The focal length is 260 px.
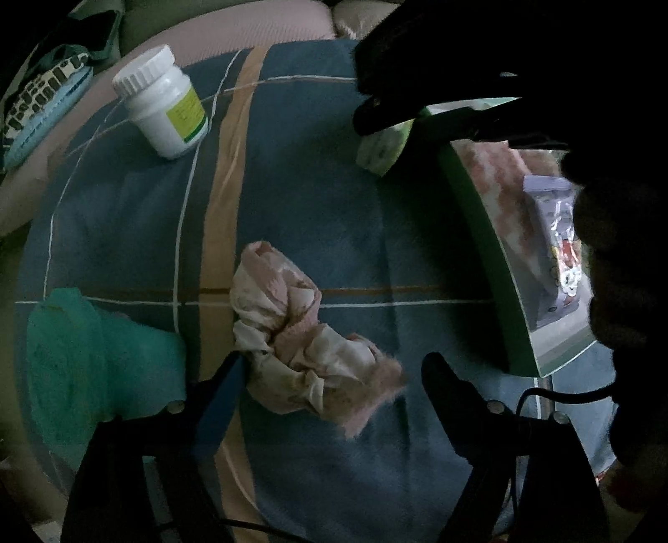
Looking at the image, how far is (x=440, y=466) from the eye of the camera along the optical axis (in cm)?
11.2

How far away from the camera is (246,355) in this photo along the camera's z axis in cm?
11.2

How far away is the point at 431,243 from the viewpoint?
0.146 meters

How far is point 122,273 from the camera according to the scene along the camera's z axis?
5.56 inches

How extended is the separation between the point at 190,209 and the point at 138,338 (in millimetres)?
102

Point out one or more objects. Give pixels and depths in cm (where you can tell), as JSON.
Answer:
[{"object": "teal cloth", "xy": [84, 355]}, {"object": "blue plaid blanket", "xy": [317, 201], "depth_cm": 15.3}]

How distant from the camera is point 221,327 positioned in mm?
134

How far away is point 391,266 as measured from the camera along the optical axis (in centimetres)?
14.2

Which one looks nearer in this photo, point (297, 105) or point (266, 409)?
point (266, 409)

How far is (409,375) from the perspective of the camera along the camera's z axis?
12.7 centimetres

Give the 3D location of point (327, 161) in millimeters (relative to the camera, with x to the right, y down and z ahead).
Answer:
(-3, -86, 161)

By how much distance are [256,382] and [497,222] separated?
16.5 cm

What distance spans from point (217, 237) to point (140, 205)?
0.288ft

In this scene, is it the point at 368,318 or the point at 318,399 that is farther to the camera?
the point at 368,318

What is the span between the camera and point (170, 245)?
147 mm

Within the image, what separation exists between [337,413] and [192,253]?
12.7 centimetres

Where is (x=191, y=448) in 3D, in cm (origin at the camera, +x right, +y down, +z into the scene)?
(-4.0, 4.6, 5.5)

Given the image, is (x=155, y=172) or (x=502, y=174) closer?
(x=502, y=174)
